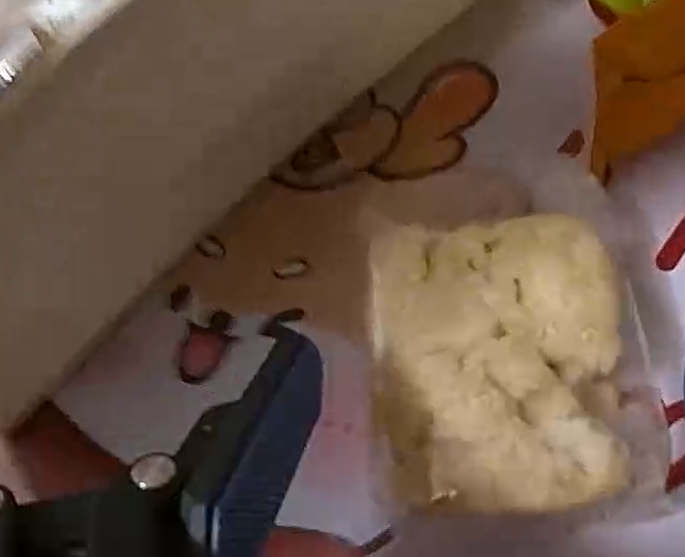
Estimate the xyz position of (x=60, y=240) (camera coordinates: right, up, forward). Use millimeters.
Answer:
(-79, 7, 165)

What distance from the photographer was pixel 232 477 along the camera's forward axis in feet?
0.30

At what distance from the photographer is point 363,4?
0.587 feet

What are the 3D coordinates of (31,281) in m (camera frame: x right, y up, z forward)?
(-0.090, -0.004, 0.166)

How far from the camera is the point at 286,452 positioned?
114 millimetres

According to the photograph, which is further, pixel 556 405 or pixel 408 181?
pixel 408 181

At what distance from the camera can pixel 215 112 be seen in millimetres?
173

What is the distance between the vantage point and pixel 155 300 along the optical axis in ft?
0.67

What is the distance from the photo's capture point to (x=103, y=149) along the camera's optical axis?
156 mm

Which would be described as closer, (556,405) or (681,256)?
(556,405)

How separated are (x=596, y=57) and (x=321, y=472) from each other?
0.419 feet

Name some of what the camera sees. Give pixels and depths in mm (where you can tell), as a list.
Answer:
- clear-wrapped yellowish block [500,352]
- low open container [208,83]: 164 mm

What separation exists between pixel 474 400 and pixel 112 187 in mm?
109

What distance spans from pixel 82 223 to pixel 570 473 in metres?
0.14

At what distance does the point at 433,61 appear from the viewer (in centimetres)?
21.1

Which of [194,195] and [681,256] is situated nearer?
[681,256]

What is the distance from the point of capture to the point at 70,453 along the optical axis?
19.2 cm

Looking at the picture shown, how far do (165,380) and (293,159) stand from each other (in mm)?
84
